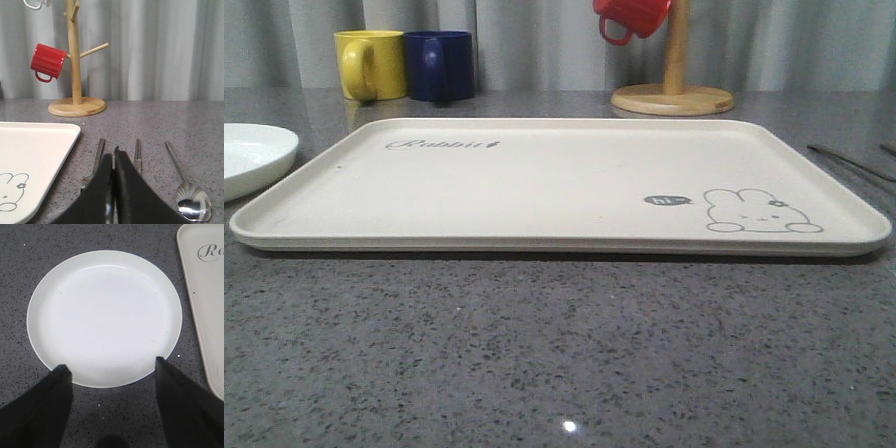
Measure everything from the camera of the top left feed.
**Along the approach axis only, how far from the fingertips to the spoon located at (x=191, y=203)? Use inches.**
4 inches.

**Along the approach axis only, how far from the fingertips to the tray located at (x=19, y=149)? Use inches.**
9 inches.

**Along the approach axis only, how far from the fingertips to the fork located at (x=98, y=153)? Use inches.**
9 inches.

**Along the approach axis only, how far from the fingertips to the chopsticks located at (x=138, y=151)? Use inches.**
9 inches.

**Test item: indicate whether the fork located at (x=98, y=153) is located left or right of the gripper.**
Left.

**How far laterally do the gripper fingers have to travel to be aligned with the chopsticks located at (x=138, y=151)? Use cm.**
4 centimeters to the right.

